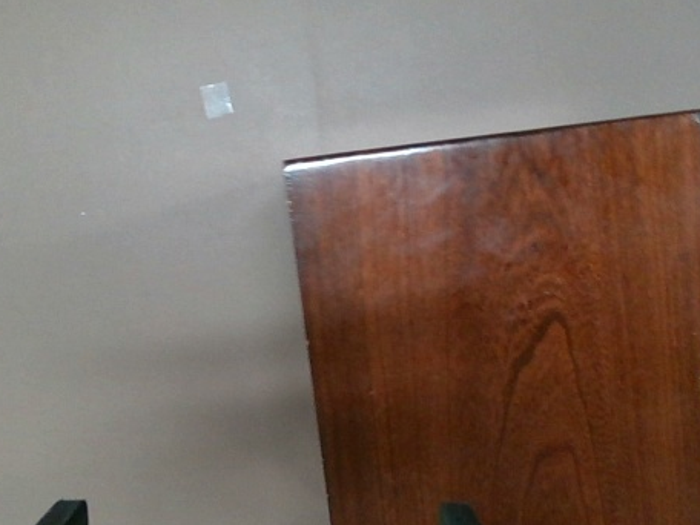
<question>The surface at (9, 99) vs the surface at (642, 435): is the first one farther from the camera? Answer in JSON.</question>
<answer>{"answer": true}</answer>
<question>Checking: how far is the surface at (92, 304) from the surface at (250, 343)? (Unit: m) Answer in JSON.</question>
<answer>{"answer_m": 0.159}</answer>
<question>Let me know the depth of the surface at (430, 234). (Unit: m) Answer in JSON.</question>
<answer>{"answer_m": 0.370}</answer>
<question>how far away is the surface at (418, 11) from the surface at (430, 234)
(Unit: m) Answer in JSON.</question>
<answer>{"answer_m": 0.285}</answer>
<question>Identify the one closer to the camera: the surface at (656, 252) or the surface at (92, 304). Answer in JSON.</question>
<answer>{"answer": "surface at (656, 252)"}</answer>
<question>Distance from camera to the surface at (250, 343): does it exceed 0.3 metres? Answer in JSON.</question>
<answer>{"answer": true}</answer>
